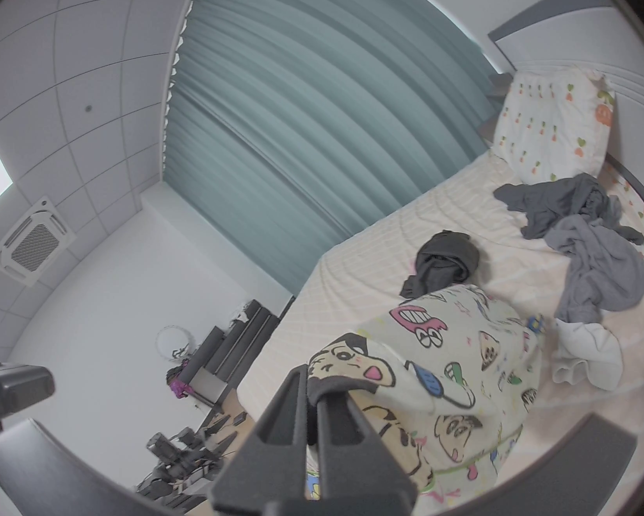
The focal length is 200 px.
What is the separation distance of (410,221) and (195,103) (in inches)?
88.16

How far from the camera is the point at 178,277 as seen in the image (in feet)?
8.390

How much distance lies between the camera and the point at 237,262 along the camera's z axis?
2864mm

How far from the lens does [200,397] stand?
2046mm

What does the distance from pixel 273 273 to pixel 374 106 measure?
246.0 cm

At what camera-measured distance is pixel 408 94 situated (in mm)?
992

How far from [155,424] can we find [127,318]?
5.050ft

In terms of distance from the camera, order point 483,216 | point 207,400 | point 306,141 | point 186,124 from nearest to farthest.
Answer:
point 483,216
point 306,141
point 186,124
point 207,400

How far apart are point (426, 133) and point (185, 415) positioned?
4008 mm

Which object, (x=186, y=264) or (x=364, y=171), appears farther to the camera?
(x=186, y=264)

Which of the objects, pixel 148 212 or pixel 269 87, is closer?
pixel 269 87

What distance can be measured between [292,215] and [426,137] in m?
1.402

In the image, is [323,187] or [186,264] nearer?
[323,187]

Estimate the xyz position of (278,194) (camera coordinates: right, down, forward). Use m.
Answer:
(-0.425, -0.631, 1.935)

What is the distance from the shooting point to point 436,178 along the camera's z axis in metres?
1.286

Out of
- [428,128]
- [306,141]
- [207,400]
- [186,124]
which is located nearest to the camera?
[428,128]

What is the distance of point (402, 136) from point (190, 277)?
312.3 cm

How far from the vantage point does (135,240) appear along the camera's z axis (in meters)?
2.337

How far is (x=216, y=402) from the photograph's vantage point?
2.200 meters

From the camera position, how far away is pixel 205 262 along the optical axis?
2.678 m

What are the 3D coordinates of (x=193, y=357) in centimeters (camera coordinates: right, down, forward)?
(-160.9, 126.4, 207.7)

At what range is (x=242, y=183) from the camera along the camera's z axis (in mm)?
2012

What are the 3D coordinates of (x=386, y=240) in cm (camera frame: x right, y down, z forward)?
(37.4, -10.2, 113.6)
